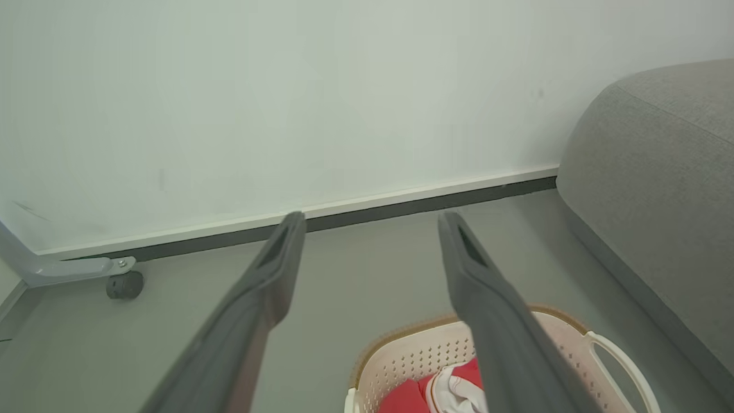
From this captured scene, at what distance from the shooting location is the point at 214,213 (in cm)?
69.4

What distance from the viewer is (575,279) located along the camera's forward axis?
2.004ft

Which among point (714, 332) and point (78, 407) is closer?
point (714, 332)

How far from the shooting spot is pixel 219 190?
66.5 centimetres

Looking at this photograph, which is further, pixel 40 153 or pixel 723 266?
pixel 40 153

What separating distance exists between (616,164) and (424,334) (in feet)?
1.274

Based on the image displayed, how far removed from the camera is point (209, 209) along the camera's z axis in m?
0.687

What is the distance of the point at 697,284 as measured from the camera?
39.7 centimetres

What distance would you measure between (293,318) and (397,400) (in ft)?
0.828

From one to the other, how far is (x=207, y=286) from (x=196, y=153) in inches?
10.42

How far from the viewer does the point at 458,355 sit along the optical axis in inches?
17.89

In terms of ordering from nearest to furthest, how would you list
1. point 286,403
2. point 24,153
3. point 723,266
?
point 723,266, point 286,403, point 24,153

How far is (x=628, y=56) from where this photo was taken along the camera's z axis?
0.638 metres

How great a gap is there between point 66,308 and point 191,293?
25.7 centimetres

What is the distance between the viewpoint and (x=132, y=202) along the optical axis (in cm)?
64.7

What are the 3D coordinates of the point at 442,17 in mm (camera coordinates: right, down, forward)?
(124, -311, 546)

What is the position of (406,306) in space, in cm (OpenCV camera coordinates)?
(7.3, 18.0, 60.4)

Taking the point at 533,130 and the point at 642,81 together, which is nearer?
the point at 642,81

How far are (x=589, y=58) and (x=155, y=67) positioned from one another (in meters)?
0.769

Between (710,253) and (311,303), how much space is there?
0.582 metres

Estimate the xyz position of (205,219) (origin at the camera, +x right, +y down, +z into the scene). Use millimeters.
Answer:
(-335, 27, 697)

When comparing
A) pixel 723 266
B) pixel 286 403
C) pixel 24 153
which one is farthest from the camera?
pixel 24 153

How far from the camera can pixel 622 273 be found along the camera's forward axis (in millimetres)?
530
